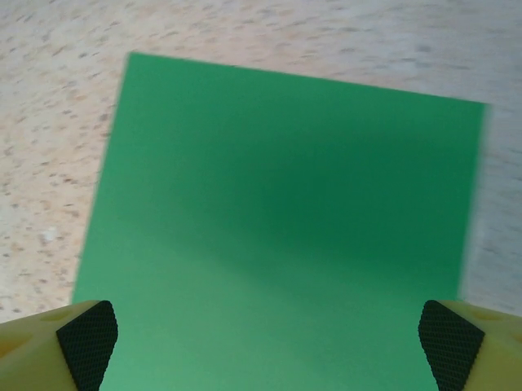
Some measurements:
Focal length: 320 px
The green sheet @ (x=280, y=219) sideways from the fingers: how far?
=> 7 millimetres right
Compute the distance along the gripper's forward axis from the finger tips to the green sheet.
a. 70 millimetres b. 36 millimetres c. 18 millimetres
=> a. 70 millimetres
